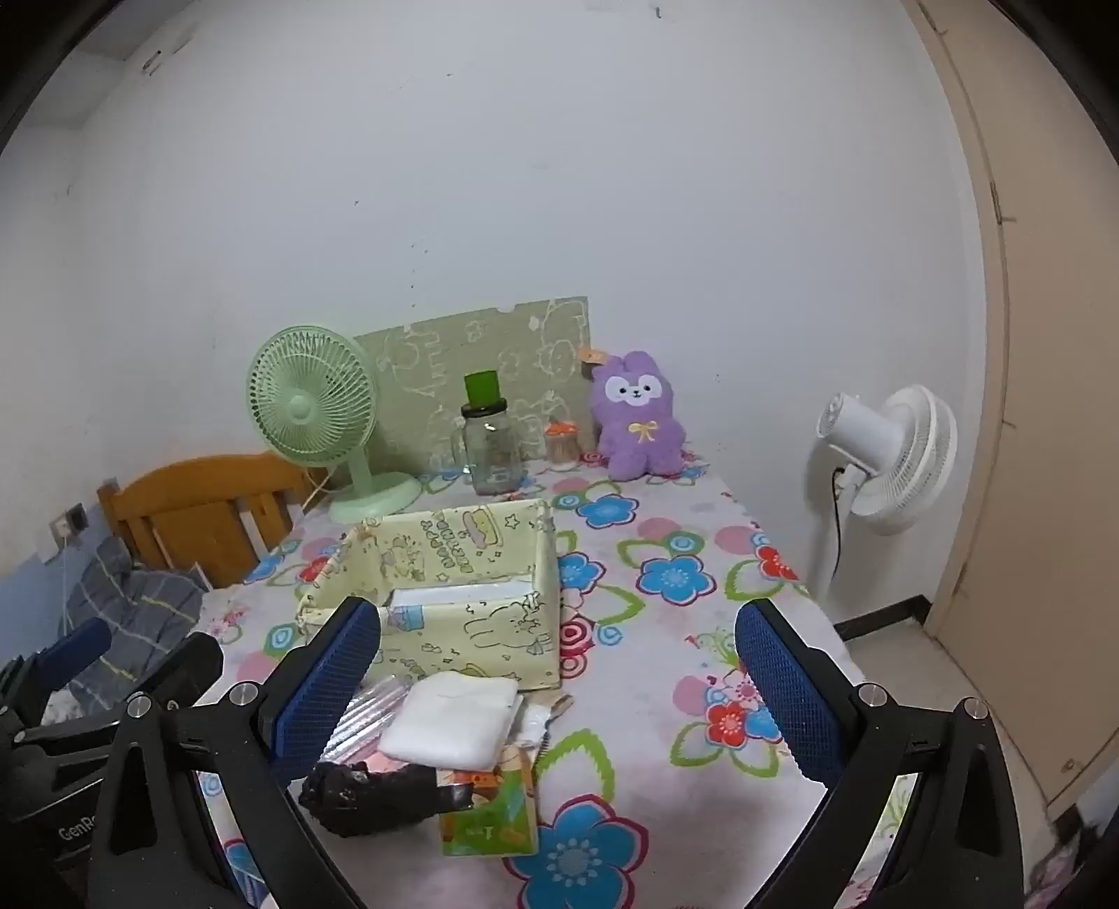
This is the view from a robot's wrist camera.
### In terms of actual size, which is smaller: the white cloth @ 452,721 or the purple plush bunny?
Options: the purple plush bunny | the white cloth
the white cloth

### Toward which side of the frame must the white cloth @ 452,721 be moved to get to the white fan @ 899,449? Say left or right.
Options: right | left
right

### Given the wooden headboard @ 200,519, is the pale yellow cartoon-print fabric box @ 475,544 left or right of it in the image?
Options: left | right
right

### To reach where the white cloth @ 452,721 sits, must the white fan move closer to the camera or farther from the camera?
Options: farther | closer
closer

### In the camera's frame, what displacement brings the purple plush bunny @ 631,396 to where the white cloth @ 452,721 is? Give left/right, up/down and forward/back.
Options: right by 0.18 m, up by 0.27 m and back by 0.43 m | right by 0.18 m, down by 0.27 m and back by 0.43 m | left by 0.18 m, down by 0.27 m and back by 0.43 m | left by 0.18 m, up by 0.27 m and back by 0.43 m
left by 0.18 m, down by 0.27 m and back by 0.43 m

